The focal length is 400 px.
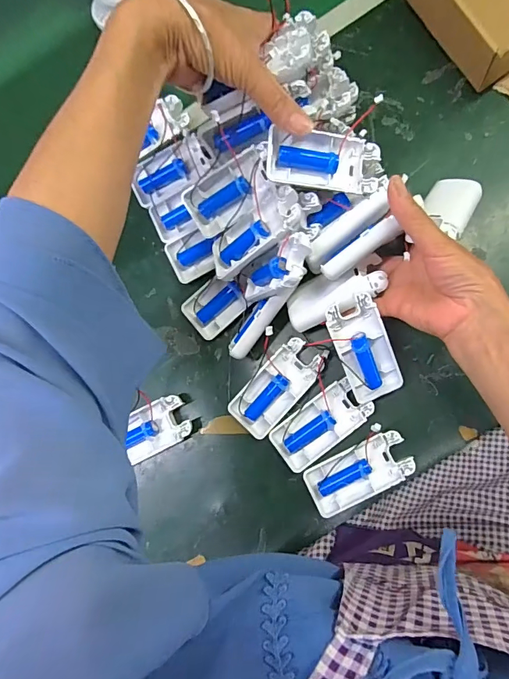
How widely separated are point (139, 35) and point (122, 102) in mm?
40

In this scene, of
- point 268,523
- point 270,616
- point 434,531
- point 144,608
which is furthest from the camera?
point 434,531

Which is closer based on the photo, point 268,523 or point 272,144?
point 272,144

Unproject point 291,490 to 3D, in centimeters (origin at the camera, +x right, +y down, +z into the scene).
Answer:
(3.8, 14.4, 37.8)

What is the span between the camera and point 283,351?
0.38 metres

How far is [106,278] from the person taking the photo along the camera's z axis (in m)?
0.25

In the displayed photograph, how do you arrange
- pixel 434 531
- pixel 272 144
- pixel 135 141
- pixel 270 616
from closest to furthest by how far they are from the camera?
pixel 270 616 → pixel 135 141 → pixel 272 144 → pixel 434 531

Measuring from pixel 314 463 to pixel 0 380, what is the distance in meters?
0.25

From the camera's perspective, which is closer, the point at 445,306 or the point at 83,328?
the point at 83,328

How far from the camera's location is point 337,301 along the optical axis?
0.34 metres

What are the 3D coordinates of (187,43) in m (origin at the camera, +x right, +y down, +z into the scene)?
(-0.040, -0.188, 0.269)

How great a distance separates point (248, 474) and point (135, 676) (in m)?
0.23

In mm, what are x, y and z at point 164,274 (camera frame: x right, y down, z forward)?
(-87, -64, 428)

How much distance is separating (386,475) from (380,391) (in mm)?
76

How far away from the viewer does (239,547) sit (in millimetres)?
381

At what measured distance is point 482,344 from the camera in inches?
10.42

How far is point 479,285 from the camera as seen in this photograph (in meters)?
0.26

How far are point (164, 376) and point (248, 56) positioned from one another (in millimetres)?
278

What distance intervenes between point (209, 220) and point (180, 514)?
10.93 inches

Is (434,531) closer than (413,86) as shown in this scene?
No

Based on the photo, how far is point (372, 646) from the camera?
202 millimetres

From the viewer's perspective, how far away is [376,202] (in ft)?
1.00

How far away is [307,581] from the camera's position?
0.818 feet
